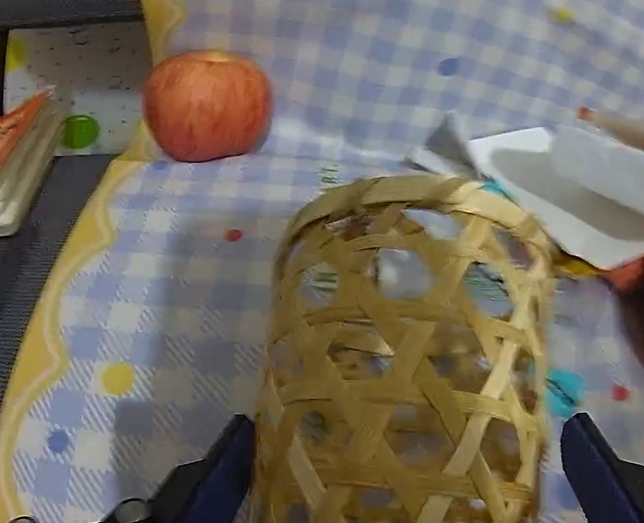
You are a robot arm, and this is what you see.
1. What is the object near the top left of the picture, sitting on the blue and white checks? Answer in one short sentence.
It is a red apple.
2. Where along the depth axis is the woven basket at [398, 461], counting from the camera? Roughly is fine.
8 cm
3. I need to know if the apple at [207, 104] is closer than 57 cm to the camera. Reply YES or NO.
YES
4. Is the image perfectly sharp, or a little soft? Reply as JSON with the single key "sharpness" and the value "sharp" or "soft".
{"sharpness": "soft"}
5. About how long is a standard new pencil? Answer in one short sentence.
A standard new pencil is about 19 centimetres long.
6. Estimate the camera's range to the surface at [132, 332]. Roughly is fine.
17 cm
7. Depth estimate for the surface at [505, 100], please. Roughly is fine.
29 cm
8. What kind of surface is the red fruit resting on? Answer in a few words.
On a checkered cloth
